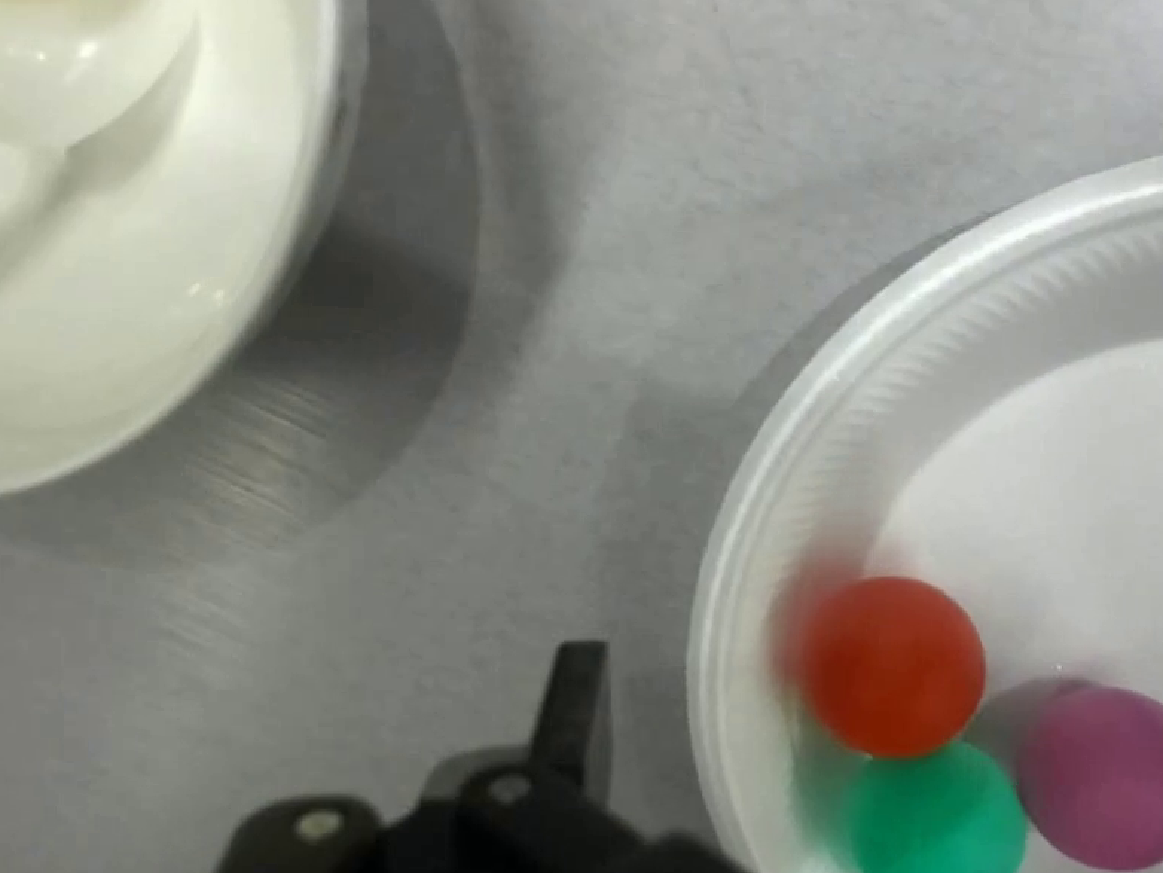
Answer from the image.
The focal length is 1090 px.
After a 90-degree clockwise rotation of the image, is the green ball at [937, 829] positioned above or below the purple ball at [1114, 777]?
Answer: above
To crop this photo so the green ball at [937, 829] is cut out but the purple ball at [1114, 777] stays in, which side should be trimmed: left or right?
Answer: left
